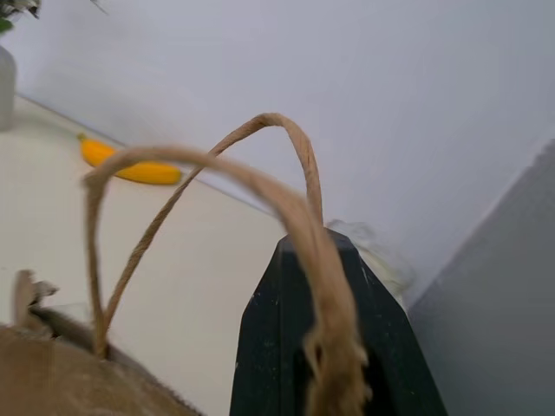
**How far is it from the spot at (434, 211) over to the spot at (431, 263) in meters? Tell me briefly.**
0.105m or so.

**How far is it from the spot at (453, 276) over to the spot at (427, 287) in meters? Tell me briefly.**
0.061m or so.

**How far is it from the spot at (361, 262) over to the spot at (394, 302) in meters? Tell me briefly.**
0.011m or so.

**the spot at (434, 211) further than 0.35m from cam
Reply YES or NO.**
YES

